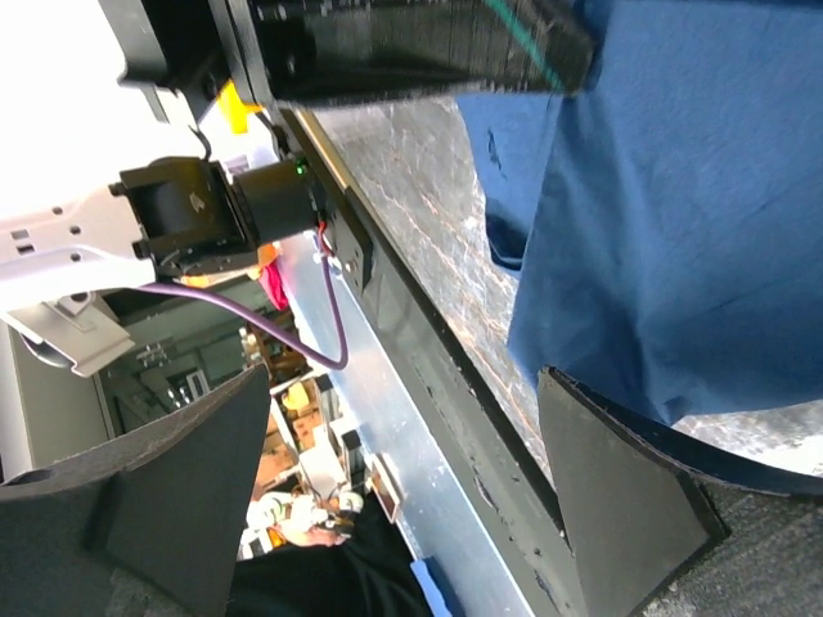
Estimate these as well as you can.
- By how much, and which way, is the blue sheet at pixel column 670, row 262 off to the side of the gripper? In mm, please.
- 70 mm right.
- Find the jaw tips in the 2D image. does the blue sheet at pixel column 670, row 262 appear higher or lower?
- Higher.
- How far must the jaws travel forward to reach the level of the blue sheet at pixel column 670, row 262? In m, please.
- 0.012 m.
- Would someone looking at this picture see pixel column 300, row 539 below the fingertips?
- Yes.
